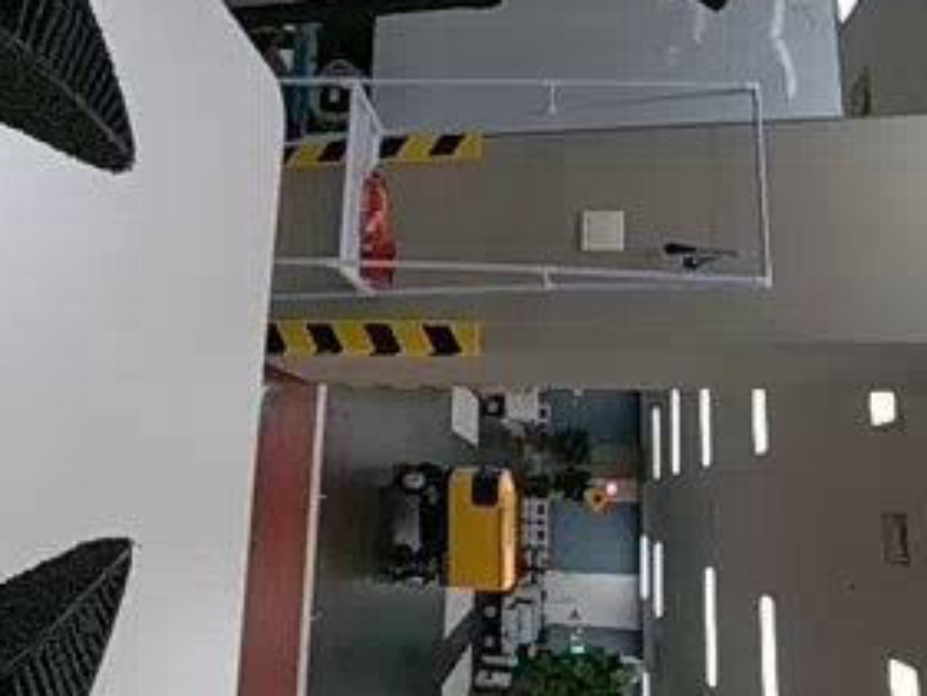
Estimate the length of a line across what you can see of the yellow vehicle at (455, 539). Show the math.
Actual span ≈ 72.0 cm
Opposite edges: (451, 584), (462, 469)
Span in pixels = sqrt((462 - 451)^2 + (584 - 469)^2) = 116 px
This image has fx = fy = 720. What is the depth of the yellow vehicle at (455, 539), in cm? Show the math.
Distance = focal length * actual span / span in pixels = 720 * 72.0 / 116 = 446.9 cm
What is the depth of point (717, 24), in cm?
250.5
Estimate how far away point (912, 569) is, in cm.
343.6
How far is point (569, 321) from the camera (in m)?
2.124
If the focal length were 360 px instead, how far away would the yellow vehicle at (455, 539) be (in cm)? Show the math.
Distance = focal length * actual span / span in pixels = 360 * 72.0 / 116 = 223.4 cm
